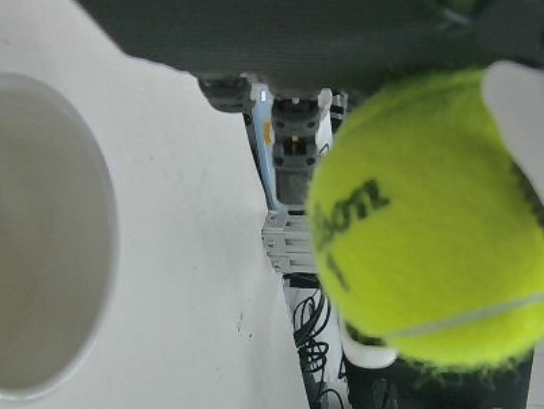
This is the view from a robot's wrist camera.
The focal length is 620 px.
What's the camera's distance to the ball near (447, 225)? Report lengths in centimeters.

Around 10.7cm.

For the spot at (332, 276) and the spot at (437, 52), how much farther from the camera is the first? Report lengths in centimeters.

Around 2.2cm.

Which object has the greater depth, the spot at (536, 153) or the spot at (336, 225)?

The spot at (336, 225).

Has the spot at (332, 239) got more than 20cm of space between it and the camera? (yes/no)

No.

